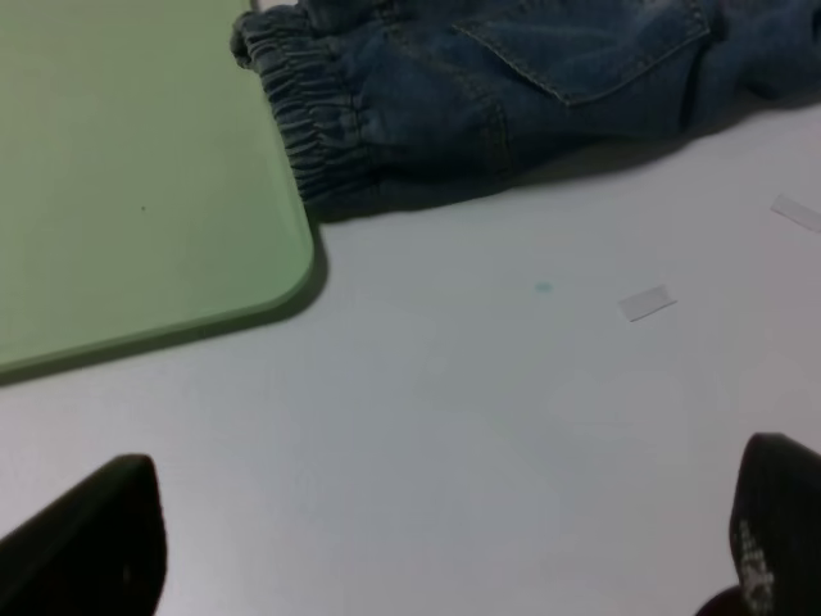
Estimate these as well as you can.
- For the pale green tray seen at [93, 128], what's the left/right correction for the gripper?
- 15.7 centimetres to the left.
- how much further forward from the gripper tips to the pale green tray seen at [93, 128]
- About 28.1 centimetres.
